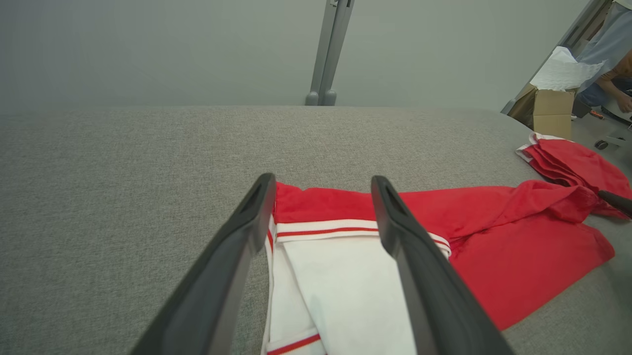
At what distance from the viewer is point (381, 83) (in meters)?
0.645

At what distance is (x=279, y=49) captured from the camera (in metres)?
0.504

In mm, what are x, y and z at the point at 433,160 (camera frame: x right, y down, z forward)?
(153, -13, 308)

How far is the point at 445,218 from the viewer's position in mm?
238

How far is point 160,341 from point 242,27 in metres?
0.519

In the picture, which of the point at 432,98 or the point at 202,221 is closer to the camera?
the point at 202,221

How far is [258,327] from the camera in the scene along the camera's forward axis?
0.153 m

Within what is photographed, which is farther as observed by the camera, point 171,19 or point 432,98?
point 432,98

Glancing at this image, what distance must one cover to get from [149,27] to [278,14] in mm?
229

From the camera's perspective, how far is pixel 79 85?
1.404 feet

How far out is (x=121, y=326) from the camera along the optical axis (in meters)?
0.137

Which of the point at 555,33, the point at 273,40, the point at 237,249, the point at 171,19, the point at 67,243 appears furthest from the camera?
the point at 555,33

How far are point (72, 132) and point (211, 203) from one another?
0.567 feet

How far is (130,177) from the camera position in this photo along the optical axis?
8.17 inches

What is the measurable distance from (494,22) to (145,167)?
844 mm

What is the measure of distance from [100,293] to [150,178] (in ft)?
0.316

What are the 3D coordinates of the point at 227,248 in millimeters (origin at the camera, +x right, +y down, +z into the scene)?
(-26, 23, 72)

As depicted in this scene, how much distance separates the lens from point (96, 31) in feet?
1.255

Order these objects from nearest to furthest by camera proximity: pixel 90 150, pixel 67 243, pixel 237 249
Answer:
pixel 237 249
pixel 67 243
pixel 90 150

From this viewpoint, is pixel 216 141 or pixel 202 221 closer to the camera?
pixel 202 221

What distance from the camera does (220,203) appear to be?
20.6 cm

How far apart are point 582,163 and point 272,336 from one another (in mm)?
453

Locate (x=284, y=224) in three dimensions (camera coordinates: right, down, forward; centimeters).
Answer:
(-2.4, 4.3, 19.5)
